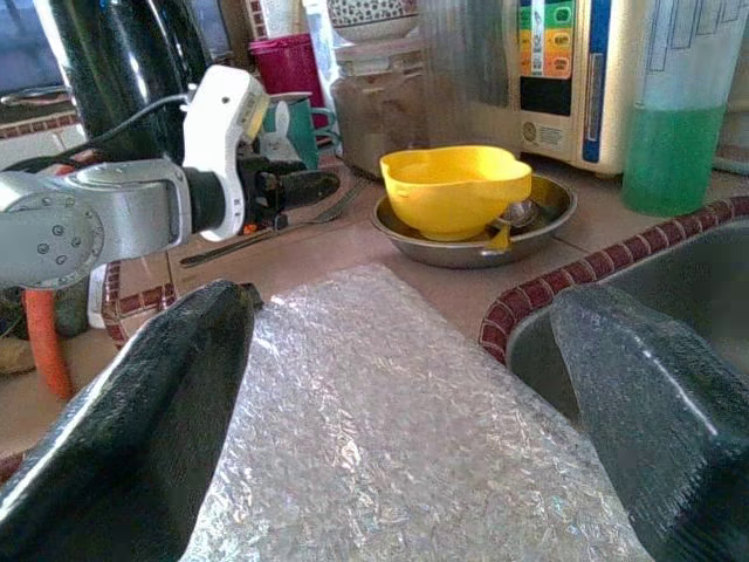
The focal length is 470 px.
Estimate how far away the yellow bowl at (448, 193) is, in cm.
37.0
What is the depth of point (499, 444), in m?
0.193
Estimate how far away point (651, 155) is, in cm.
36.3
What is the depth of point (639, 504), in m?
0.071
